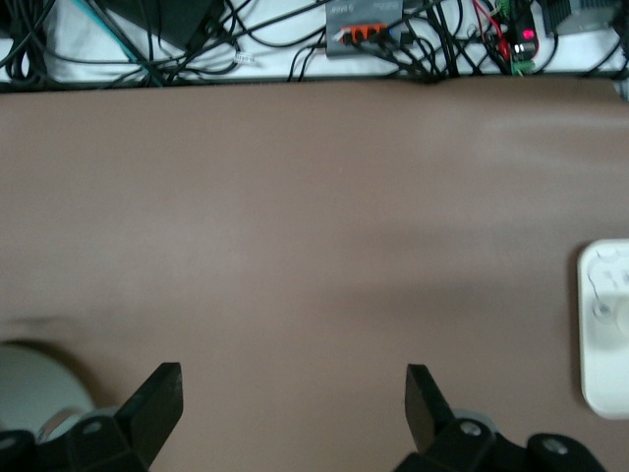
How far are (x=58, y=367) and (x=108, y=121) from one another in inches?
12.18

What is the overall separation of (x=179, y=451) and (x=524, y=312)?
18.83 inches

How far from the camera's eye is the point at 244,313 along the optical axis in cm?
48.5

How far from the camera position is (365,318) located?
1.600 feet

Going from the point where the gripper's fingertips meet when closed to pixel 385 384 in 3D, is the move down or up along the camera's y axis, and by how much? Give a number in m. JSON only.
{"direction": "down", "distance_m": 0.123}

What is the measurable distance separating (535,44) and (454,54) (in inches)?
4.17

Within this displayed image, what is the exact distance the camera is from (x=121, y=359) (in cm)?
48.2

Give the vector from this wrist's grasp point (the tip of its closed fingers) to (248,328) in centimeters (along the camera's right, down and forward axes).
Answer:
(-7.8, 5.1, 32.1)

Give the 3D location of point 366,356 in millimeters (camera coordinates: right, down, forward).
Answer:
(62, 149, 487)

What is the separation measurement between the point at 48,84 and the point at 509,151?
1.992 feet

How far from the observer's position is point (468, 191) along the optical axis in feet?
1.615

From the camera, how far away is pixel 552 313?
0.491m

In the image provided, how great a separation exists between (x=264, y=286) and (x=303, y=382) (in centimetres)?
13.1

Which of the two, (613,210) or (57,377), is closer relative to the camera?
(57,377)

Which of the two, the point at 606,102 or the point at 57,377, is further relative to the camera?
the point at 606,102

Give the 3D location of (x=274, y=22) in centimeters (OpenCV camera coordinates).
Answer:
(-5.6, -28.6, 49.5)

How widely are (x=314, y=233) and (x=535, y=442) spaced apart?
40.0cm

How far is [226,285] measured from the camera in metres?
0.486

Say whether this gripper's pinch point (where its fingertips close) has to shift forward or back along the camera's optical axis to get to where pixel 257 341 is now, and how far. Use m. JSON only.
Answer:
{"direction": "forward", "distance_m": 0.321}

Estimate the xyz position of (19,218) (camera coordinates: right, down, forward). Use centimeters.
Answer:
(-38.2, -2.8, 48.3)

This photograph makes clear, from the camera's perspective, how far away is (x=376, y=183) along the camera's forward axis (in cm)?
49.1

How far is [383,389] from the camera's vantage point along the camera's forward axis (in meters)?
0.486

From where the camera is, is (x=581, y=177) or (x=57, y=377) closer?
(x=57, y=377)

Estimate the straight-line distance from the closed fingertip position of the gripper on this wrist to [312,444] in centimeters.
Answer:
37.7

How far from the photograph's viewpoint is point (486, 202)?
0.492 m
